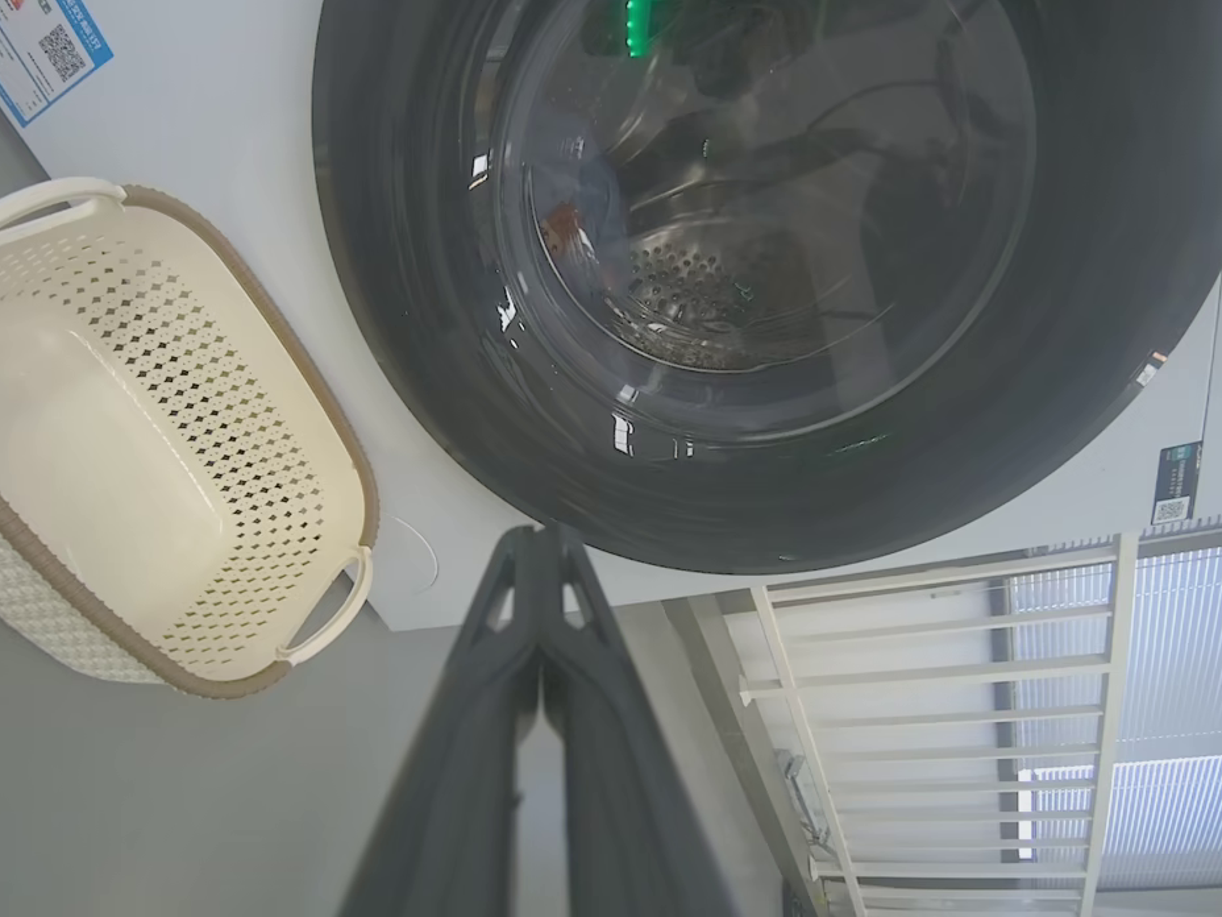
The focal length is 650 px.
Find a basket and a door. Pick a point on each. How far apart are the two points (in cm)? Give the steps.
Basket: at (96, 430), depth ≈ 45.1 cm
Door: at (399, 299), depth ≈ 39.3 cm
Difference across the image ≈ 24.4 cm
Depth difference = 45.1 - 39.3 = 5.8 cm
Total distance = √(difference across the image² + depth difference²) = √(24.4² + 5.8²) = 25.1 cm
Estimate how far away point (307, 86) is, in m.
0.364
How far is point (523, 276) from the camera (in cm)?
41.4
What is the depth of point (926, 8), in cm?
30.0
